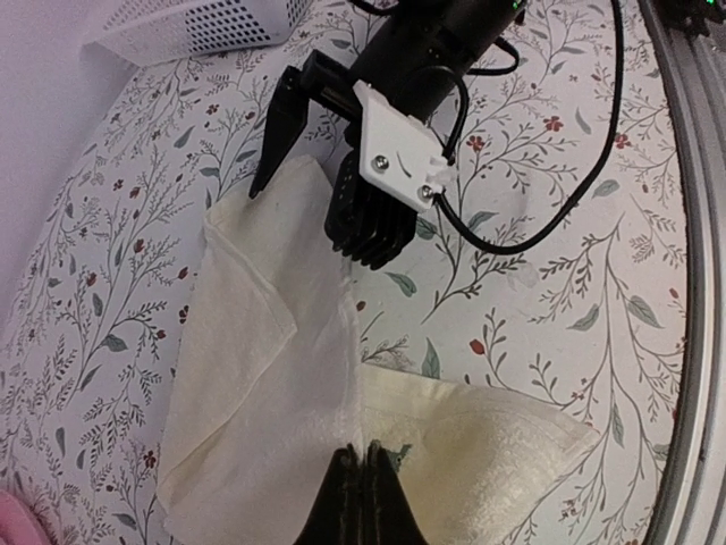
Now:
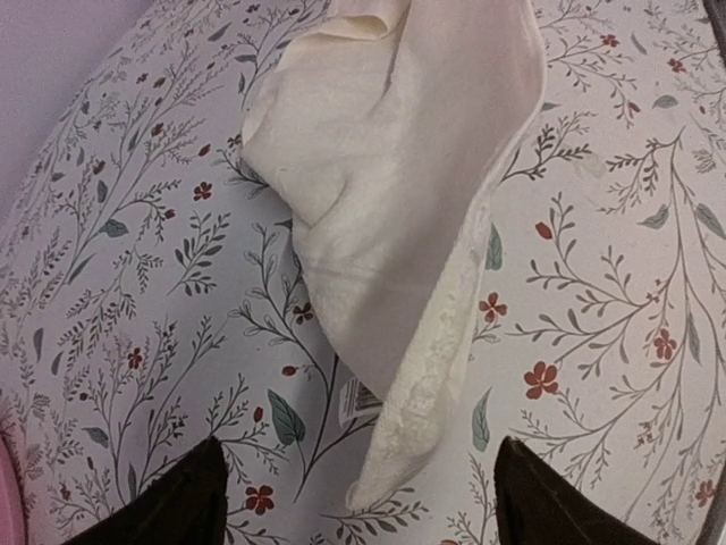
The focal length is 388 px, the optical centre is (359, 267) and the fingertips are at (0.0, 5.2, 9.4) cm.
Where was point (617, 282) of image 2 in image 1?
[544, 386]
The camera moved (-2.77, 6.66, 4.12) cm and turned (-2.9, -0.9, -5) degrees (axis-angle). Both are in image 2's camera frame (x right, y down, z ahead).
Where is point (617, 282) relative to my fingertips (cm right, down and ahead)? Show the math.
Same point in image 1: (544, 386)
Lens distortion: too large to triangulate
Estimated depth ≈ 18.2 cm
Right of the camera ≈ 14.3 cm
Down from the camera ≈ 0.8 cm
From the fingertips = (right, down, depth) - fingertips = (14.3, 0.8, 18.2) - (0.0, 5.2, 9.4) = (14.3, -4.4, 8.8) cm
Would closing now pinch that exact spot? no
